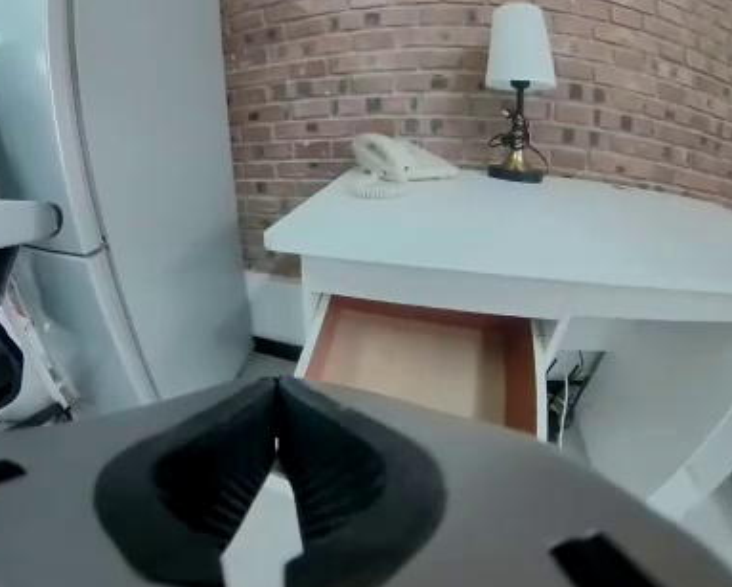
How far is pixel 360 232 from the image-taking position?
310mm

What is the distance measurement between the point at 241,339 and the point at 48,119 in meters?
0.900

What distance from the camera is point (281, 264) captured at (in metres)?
0.972

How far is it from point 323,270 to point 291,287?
2.220ft

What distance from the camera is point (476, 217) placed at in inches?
14.90

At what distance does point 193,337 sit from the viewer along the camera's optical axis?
68.0cm

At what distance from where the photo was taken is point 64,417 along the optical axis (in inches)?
23.61

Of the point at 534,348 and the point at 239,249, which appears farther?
the point at 239,249

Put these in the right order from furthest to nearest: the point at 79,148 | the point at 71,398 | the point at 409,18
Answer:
1. the point at 71,398
2. the point at 409,18
3. the point at 79,148

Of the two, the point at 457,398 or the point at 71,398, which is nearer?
the point at 457,398

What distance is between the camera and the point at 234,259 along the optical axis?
847 millimetres

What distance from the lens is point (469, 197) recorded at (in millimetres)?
471

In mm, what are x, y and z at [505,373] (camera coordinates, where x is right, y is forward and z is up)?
(212, 444, -122)

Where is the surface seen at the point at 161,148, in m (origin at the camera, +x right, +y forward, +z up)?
(-0.408, 0.439, 0.294)

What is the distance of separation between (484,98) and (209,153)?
739 millimetres

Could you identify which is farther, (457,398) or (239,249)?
(239,249)

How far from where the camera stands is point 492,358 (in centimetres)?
46.0

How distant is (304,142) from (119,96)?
1.717 ft

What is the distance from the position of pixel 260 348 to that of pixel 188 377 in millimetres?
446

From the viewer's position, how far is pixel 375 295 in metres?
0.344

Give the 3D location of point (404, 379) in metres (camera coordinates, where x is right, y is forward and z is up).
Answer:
(0.058, 0.436, -0.125)

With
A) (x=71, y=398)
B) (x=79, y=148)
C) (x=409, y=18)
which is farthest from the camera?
(x=71, y=398)

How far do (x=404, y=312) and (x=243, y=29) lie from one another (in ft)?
2.894
